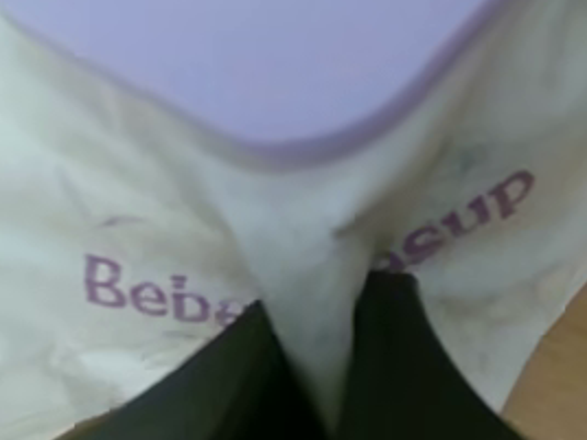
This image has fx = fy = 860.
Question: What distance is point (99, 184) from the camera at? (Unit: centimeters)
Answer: 13.0 centimeters.

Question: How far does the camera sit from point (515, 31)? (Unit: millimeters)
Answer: 120 millimeters.

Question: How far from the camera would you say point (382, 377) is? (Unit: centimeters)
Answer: 9.6 centimeters.

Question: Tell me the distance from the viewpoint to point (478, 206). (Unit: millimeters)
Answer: 131 millimeters.

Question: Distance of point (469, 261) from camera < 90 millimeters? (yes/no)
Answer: No.

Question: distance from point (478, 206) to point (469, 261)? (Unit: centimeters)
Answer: 1.2 centimeters.

